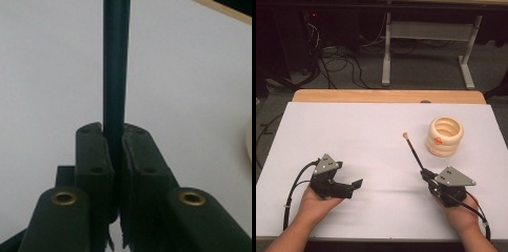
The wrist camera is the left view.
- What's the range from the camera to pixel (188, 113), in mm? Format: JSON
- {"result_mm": 220}
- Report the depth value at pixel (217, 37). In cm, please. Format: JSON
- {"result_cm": 33.1}
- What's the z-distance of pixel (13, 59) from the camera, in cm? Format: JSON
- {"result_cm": 21.8}
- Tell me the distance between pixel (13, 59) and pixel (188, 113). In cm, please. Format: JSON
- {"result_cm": 12.9}
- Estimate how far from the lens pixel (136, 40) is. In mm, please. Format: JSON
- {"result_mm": 285}
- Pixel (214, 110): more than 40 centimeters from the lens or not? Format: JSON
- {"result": false}
